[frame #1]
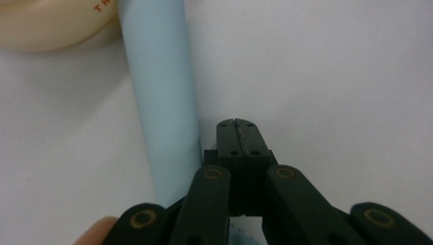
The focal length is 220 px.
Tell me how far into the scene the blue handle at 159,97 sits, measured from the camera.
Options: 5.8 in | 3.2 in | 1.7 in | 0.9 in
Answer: 3.2 in
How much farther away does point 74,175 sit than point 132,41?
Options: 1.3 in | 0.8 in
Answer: 1.3 in
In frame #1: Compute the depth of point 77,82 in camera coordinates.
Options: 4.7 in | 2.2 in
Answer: 4.7 in
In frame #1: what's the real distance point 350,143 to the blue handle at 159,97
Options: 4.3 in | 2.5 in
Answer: 4.3 in
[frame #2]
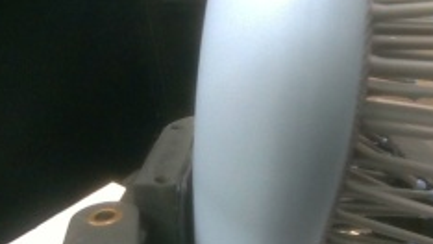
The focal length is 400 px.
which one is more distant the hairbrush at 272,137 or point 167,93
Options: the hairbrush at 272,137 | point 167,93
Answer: point 167,93
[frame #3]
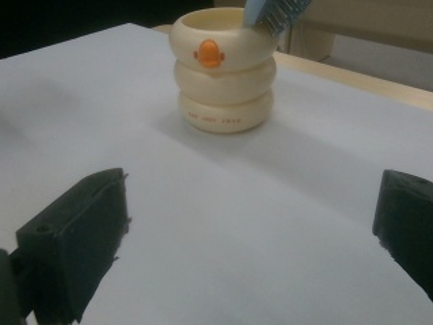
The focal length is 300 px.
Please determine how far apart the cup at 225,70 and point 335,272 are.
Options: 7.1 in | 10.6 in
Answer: 7.1 in
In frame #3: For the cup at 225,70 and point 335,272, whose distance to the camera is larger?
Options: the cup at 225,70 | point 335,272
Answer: the cup at 225,70
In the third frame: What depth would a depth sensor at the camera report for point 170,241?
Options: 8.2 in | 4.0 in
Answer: 8.2 in
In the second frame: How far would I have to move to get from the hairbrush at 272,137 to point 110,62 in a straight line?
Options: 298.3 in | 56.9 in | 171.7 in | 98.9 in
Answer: 56.9 in
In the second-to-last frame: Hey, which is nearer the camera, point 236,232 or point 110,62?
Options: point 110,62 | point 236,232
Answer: point 236,232
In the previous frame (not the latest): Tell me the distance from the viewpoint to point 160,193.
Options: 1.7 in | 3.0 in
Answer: 3.0 in
